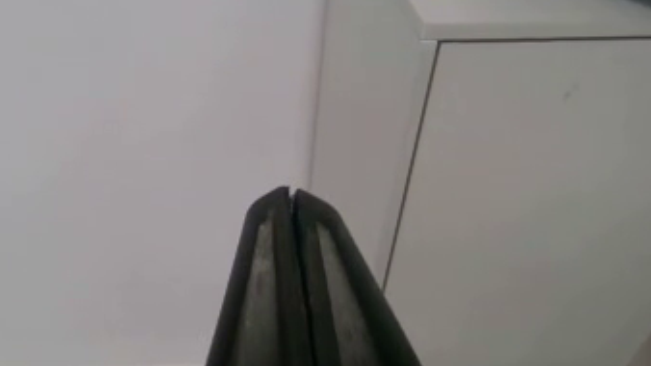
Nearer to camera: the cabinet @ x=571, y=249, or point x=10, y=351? the cabinet @ x=571, y=249
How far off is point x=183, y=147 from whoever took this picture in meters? 0.788 m
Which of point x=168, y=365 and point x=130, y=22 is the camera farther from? point x=168, y=365
